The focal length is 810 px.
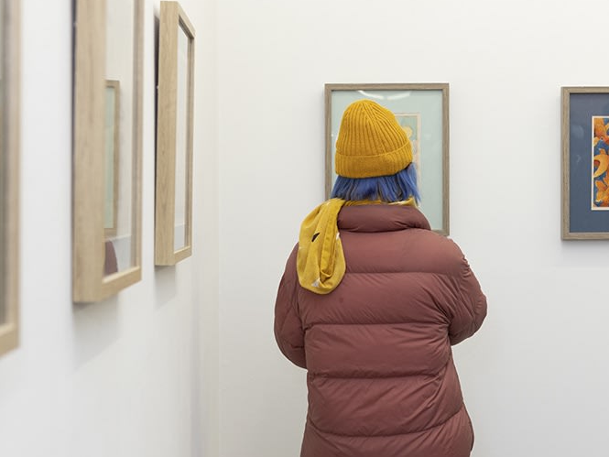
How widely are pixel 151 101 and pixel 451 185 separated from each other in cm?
142

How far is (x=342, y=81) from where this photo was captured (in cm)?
271

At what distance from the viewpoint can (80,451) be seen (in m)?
1.06

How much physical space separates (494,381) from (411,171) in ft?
3.49

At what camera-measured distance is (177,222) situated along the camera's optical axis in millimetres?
1782

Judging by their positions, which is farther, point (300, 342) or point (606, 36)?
point (606, 36)

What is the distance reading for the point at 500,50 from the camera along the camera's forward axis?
271 cm

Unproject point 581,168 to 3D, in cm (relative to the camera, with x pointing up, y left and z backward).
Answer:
(20, -92, -268)

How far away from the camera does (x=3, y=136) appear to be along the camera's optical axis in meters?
0.72

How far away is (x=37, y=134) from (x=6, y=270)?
0.62ft

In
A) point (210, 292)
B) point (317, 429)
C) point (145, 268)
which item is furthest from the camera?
point (210, 292)

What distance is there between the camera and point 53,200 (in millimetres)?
919

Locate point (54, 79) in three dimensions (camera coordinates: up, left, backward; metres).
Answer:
(0.17, 0.28, -0.92)

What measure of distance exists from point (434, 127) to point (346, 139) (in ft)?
2.66

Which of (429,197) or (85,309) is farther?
(429,197)

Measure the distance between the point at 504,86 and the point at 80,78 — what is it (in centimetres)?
200

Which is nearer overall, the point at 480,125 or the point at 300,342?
the point at 300,342

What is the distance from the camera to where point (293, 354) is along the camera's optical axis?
212 centimetres

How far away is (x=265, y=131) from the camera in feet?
8.92

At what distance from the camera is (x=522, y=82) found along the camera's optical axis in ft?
8.89

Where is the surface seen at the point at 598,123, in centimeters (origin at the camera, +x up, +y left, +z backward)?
(35, -98, -268)

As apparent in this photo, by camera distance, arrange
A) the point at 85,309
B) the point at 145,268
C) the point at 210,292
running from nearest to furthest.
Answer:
the point at 85,309 → the point at 145,268 → the point at 210,292

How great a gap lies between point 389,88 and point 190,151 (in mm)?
933
